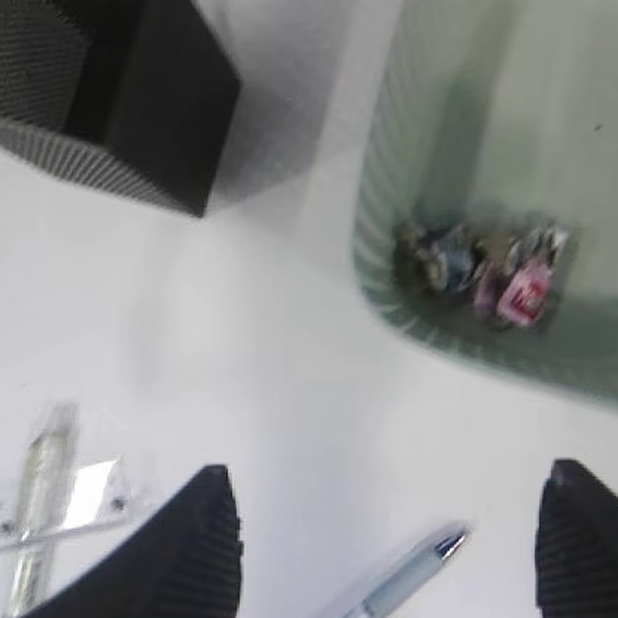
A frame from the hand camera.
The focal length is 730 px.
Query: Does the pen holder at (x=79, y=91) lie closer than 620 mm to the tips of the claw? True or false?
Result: True
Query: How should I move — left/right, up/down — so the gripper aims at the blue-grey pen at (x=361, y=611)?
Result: Left by 9 mm, down by 167 mm
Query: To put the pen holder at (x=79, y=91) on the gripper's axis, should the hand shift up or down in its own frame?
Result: Up
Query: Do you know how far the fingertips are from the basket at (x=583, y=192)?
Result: 243 mm
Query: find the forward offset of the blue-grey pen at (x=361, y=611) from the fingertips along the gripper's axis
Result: 137 mm
